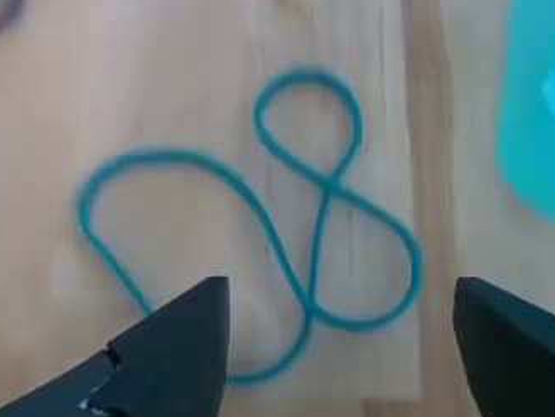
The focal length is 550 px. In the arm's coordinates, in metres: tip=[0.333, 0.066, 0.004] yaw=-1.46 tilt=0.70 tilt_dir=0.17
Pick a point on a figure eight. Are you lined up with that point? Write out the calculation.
Figure eight: at (270, 233)
Spot straight below the gripper: (352, 318)
Gap right in the image ≈ -0.019 m
Gap up in the image ≈ 0.020 m
Image right, in the arm's axes = (cos(yaw), sin(yaw)) = (cos(-1.46), sin(-1.46)) = (0.111, -0.994)
Image up, in the arm's axes = (-sin(yaw), cos(yaw)) = (0.994, 0.111)
Move = gap right · image right + gap up · image up = -0.019 · (0.111, -0.994) + 0.020 · (0.994, 0.111) = (0.018, 0.021) m
Goal = tip + move = (0.333, 0.066) + (0.018, 0.021) = (0.351, 0.087) m
Distance to move = √(0.018² + 0.021²) = 0.028 m
Lined up (within 0.02 m)? 0.028 ≥ 0.02, so no
